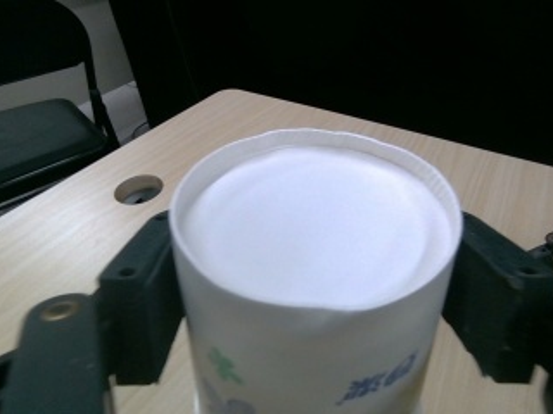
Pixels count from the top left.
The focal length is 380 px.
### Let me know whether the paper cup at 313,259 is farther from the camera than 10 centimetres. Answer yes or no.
no

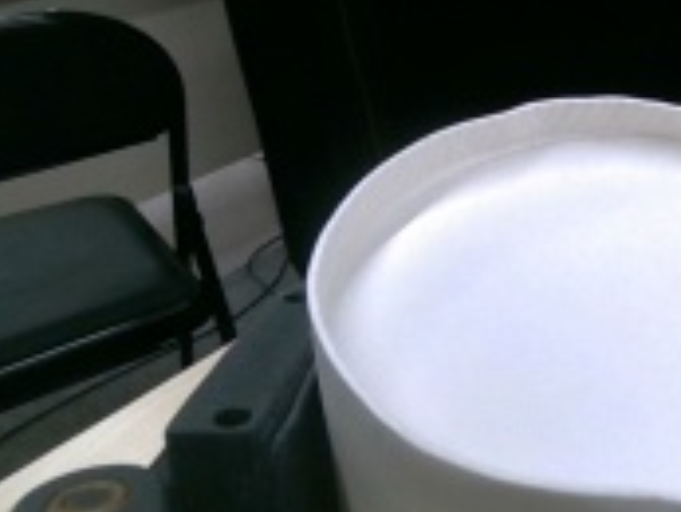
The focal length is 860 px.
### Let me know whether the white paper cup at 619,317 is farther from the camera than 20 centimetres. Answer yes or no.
no

